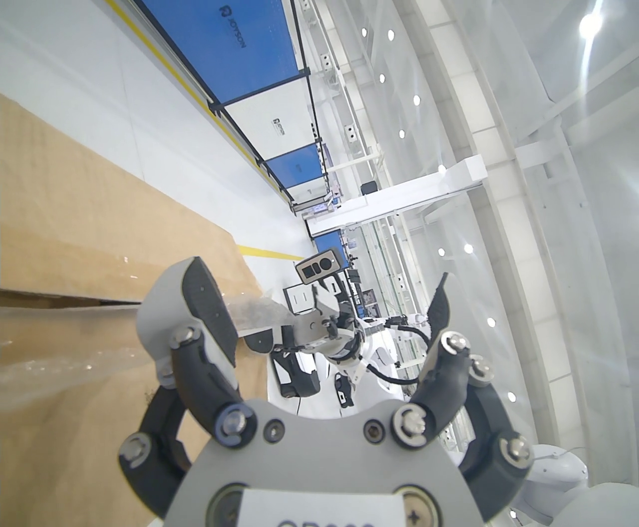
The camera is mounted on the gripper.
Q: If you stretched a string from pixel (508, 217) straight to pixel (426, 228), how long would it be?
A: About 293 cm
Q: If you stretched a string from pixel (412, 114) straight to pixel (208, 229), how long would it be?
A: About 938 cm
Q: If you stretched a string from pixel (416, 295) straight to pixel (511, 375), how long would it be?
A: About 350 cm
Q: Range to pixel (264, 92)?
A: About 252 cm
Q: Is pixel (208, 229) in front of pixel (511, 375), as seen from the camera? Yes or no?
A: Yes
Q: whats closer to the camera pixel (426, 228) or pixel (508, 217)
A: Pixel (508, 217)
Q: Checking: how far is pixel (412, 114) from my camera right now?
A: About 771 cm
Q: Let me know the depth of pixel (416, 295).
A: About 842 cm
